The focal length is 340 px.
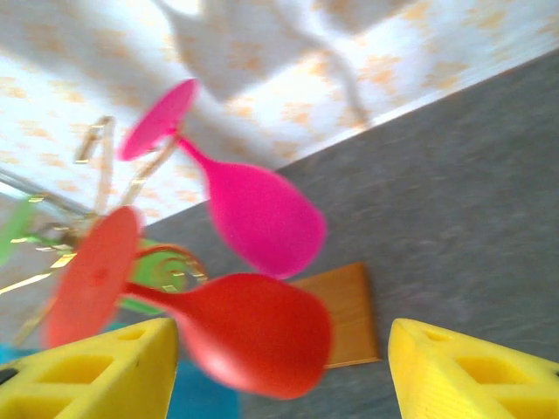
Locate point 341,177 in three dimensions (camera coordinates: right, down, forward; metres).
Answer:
(0.096, -0.048, 0.565)

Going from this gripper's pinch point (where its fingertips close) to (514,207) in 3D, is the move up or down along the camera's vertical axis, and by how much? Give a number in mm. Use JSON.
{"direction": "up", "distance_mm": 34}

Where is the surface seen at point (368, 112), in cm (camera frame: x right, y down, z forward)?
(13.7, -15.2, 54.9)

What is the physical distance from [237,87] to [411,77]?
259mm

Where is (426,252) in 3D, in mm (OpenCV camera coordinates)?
(177, 57, 419)

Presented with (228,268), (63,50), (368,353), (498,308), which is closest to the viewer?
(498,308)

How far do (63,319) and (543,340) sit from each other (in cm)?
38.7

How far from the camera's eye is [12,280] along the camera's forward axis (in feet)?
2.399

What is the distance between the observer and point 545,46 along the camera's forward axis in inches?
17.12

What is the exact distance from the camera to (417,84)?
0.498 m

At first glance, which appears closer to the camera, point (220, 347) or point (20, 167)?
point (220, 347)

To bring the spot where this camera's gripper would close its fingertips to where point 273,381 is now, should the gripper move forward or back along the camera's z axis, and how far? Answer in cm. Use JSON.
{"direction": "forward", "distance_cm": 8.3}

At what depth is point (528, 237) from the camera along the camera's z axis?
0.358 meters

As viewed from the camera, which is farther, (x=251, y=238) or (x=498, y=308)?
(x=498, y=308)

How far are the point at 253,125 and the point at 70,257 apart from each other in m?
0.390

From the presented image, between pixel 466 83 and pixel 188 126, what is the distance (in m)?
0.448

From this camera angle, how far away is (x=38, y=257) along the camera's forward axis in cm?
78.2

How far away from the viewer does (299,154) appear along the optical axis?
64.4 centimetres

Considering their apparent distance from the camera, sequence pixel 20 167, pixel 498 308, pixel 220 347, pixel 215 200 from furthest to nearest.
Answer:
pixel 20 167 > pixel 498 308 > pixel 215 200 > pixel 220 347

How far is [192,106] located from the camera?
0.563 metres

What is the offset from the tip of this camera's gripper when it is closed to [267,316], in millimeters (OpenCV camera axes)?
(-9, 23, 88)

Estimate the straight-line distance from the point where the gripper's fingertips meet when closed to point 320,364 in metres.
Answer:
0.111

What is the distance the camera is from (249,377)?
173 millimetres

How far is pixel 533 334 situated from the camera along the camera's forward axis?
0.320 metres

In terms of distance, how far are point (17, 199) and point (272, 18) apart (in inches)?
28.46

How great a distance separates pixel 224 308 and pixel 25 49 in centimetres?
54.1
